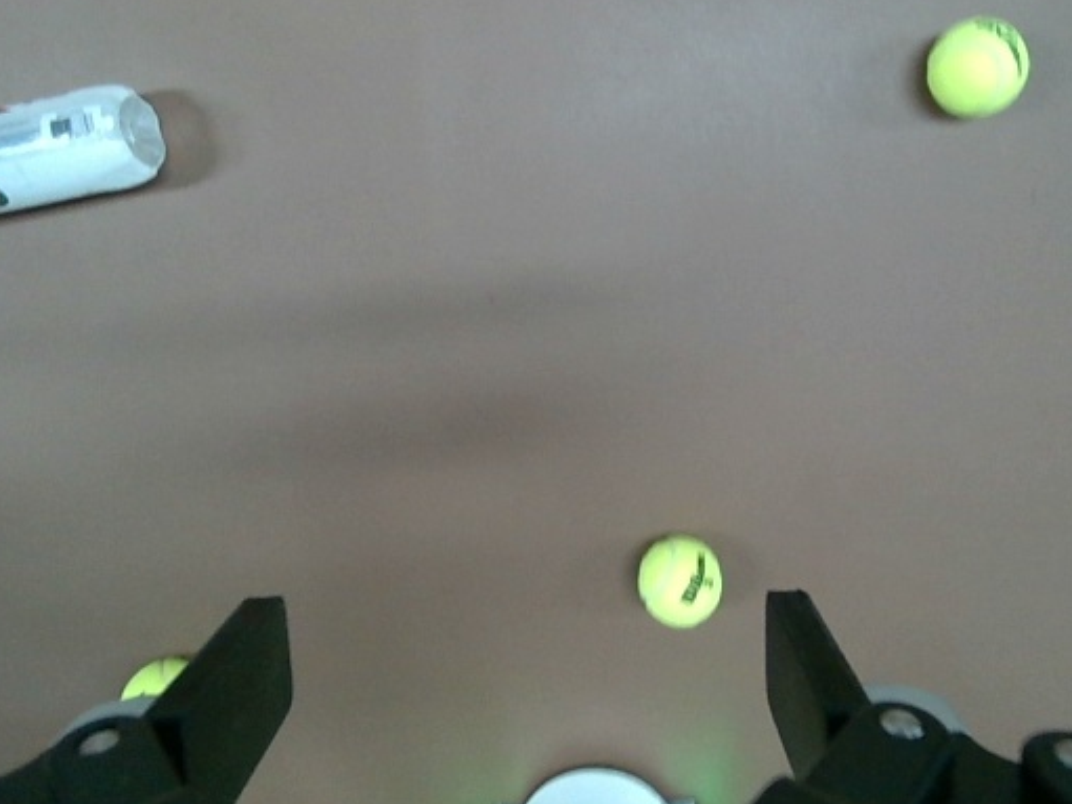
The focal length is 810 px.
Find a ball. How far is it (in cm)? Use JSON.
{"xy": [980, 55], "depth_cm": 56.0}
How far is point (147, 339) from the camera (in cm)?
67.8
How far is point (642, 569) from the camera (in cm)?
67.0
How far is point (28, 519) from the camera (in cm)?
71.3
